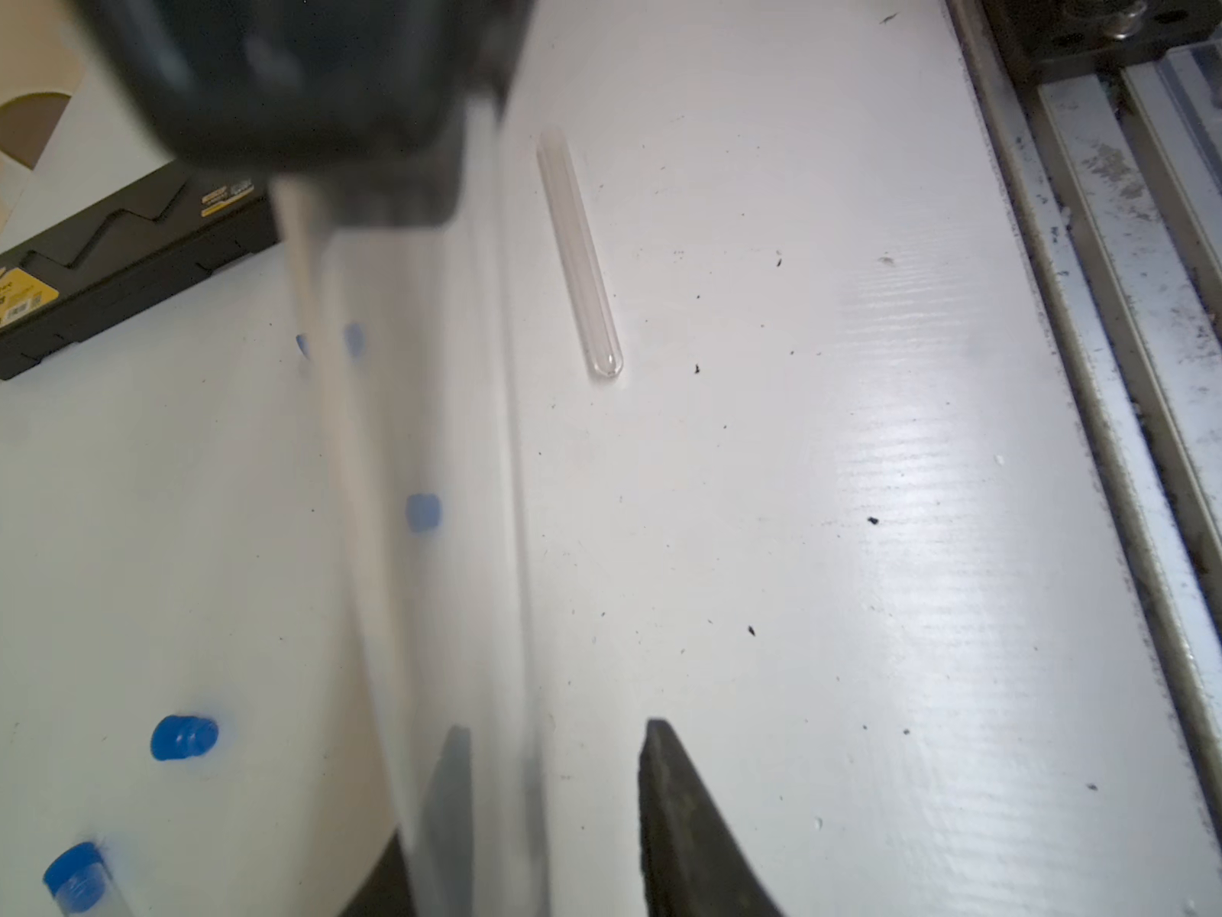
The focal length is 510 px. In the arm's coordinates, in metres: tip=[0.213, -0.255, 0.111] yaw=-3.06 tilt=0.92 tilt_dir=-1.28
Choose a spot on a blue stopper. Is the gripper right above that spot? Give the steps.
Blue stopper: pixel (185, 737)
Going straight down, the gripper lands at: (641, 726)
Offset right in the image: about -0.189 m
Offset up in the image: about -0.005 m
Image right, in the arm's axes = (cos(yaw), sin(yaw)) = (cos(-3.06), sin(-3.06)) = (-0.997, -0.082)
Image up, in the arm's axes = (-sin(yaw), cos(yaw)) = (0.082, -0.997)
Move = offset right * image right + offset up * image up = -0.189 * (-0.997, -0.082) + (-0.005) * (0.082, -0.997) = (0.188, 0.020) m
Goal = tip + move = (0.213, -0.255) + (0.188, 0.020) = (0.401, -0.235) m
Length of the move = sqrt(0.188^2 + 0.020^2) = 0.189 m
Lined up (within 0.02 m)? 0.189 >= 0.02, so no
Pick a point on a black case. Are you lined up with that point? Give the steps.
Black case: pixel (155, 237)
Going straight down, the gripper lands at: (641, 726)
Offset right in the image: about -0.287 m
Offset up in the image: about 0.262 m
Image right, in the arm's axes = (cos(yaw), sin(yaw)) = (cos(-3.06), sin(-3.06)) = (-0.997, -0.082)
Image up, in the arm's axes = (-sin(yaw), cos(yaw)) = (0.082, -0.997)
Move = offset right * image right + offset up * image up = -0.287 * (-0.997, -0.082) + 0.262 * (0.082, -0.997) = (0.308, -0.238) m
Goal = tip + move = (0.213, -0.255) + (0.308, -0.238) = (0.521, -0.493) m
Length of the move = sqrt(0.308^2 + (-0.238)^2) = 0.389 m
Lined up (within 0.02 m)? 0.389 >= 0.02, so no
